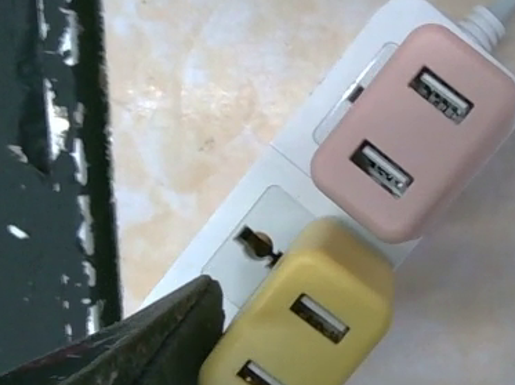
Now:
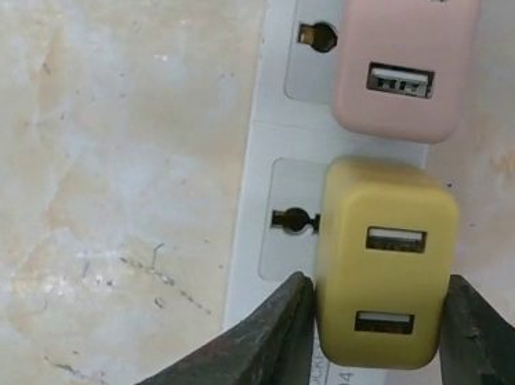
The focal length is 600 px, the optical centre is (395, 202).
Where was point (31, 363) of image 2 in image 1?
out of view
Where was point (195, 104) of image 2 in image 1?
[435, 272]
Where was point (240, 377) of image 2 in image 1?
on the gripper
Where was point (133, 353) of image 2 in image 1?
out of view
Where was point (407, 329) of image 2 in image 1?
moved
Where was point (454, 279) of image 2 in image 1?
on the gripper
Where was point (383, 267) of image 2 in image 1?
out of view
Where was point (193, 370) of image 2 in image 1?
on the gripper
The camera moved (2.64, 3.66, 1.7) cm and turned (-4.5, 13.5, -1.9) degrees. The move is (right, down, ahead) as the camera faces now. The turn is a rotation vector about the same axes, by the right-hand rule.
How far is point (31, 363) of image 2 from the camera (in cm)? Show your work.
In image 1: out of view, so can't triangulate
Depth by eye ≈ 18.3 cm
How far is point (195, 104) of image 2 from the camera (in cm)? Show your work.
In image 1: (435, 272)
Lens distortion: small
Corrected for the turn = (435, 272) rotated by (4.5, -13.5, 1.9) degrees = (291, 224)
Shift in y = 224 - 104 = 120 px
Pixels from centre = 224 - 202 = 22 px
Depth = (focal length * move down - pixels from centre * move ahead) / shift = (600 * 3.66 - 22 * 1.7) / 120 = (2196 - 37.4) / 120 = 2158.6 / 120 = 18.0 cm
